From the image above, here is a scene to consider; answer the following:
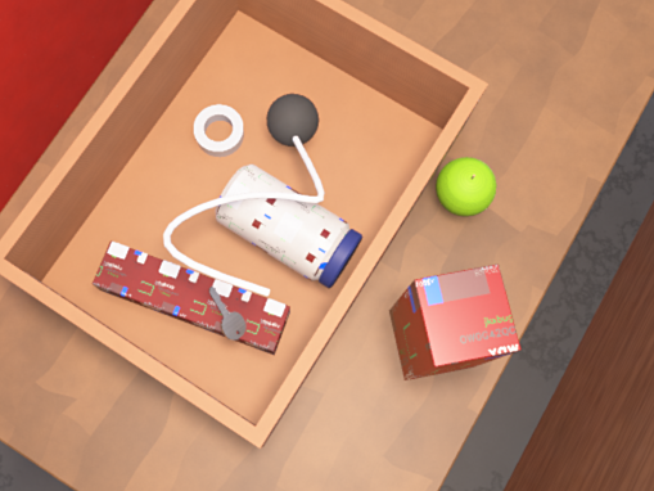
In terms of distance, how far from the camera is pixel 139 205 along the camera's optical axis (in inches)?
33.92

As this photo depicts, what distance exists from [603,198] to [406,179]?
2.741 ft

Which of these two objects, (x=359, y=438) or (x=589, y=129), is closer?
(x=359, y=438)

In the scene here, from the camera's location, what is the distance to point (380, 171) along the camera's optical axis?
0.883m

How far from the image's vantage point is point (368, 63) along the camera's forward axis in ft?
2.808

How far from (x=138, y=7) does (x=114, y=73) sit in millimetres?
672

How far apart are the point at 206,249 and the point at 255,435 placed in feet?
0.754

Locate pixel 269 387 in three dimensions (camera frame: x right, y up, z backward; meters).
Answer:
(-0.059, -0.144, -0.825)

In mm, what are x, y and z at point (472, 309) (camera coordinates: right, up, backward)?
(119, -52, -677)

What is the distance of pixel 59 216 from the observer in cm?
78.6

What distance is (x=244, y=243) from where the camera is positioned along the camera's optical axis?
2.814 feet

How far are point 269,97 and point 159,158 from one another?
139mm

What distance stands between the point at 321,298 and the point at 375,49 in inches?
10.26

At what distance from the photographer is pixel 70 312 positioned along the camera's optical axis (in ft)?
2.350

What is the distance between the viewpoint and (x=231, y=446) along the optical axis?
2.669 ft

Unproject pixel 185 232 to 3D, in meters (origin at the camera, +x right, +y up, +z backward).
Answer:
(-0.150, 0.014, -0.857)

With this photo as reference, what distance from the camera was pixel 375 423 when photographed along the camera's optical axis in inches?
32.50

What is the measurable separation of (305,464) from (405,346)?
15.7 centimetres

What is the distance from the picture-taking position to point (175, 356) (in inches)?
32.58
